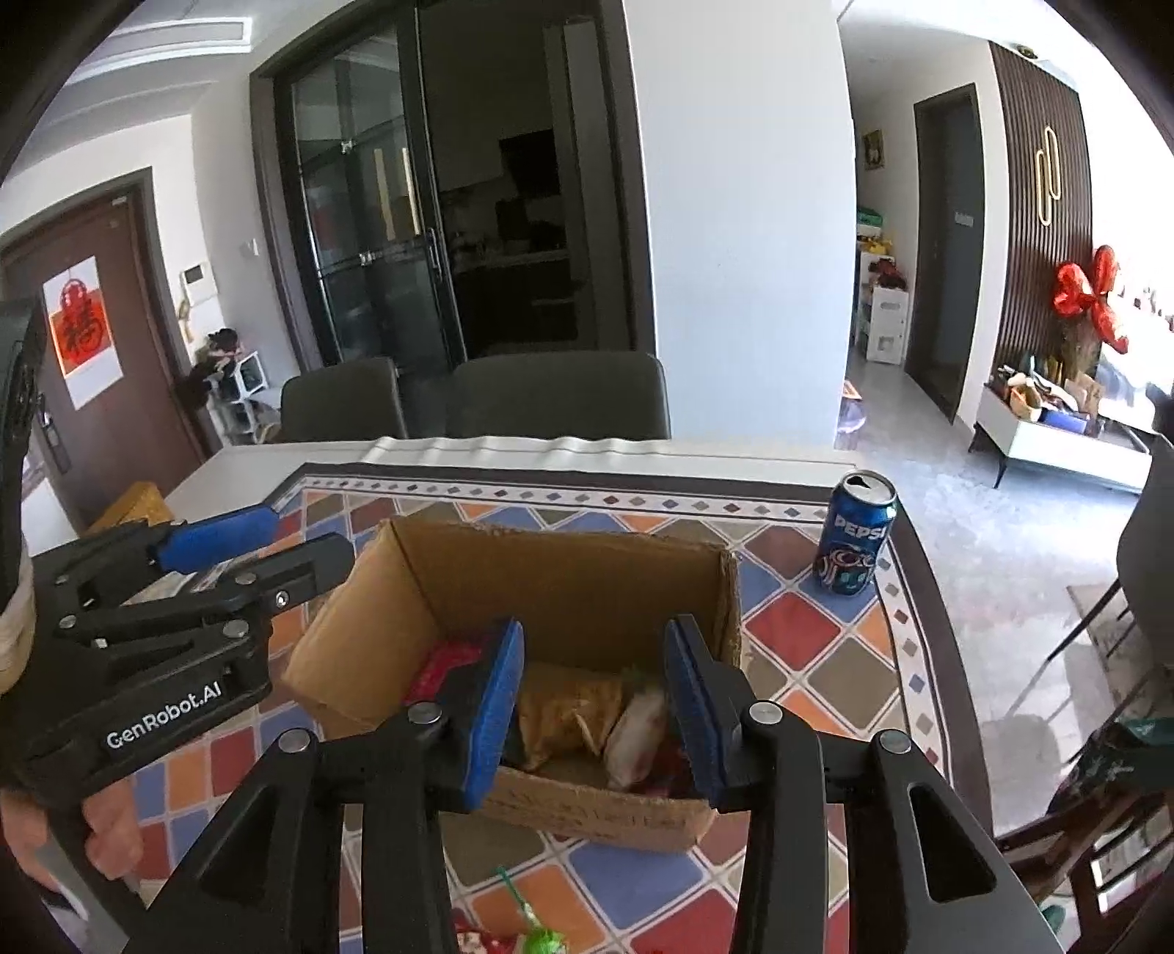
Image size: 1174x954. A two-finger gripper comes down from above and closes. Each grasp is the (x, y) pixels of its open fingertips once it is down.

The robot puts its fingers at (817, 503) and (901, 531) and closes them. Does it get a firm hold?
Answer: Yes

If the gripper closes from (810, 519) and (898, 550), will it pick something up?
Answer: No

